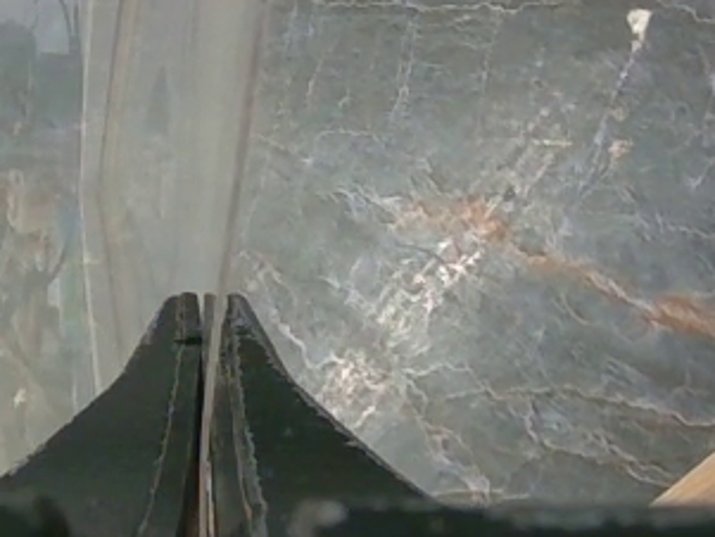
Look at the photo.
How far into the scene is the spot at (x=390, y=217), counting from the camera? It's 22.5 cm away.
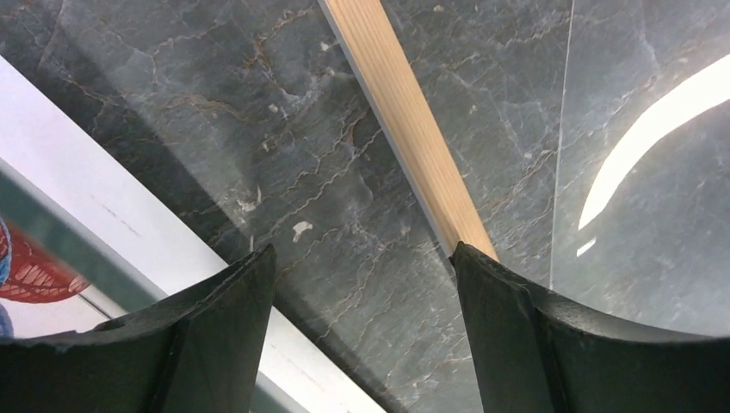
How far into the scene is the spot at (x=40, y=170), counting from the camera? It's 12.5 cm away.
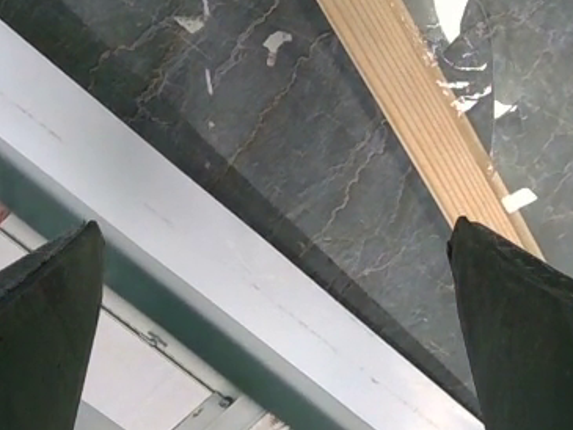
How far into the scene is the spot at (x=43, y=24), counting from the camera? It's 19.2 cm away.
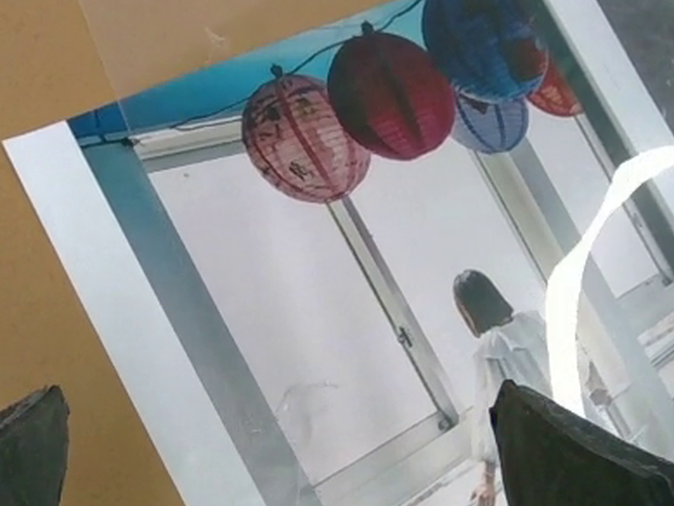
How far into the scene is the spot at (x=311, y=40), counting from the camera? It's 34.4 cm away.
